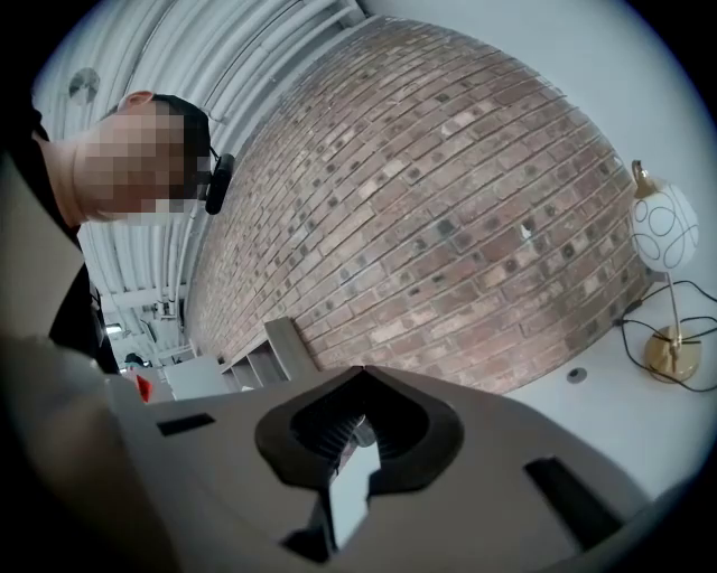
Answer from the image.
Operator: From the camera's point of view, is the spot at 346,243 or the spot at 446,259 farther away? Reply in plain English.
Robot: The spot at 346,243 is further.
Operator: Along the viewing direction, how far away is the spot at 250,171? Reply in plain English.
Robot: Estimated at 77.3 centimetres.
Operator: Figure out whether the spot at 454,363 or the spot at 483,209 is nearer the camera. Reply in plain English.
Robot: Pretty sure it's the spot at 483,209.
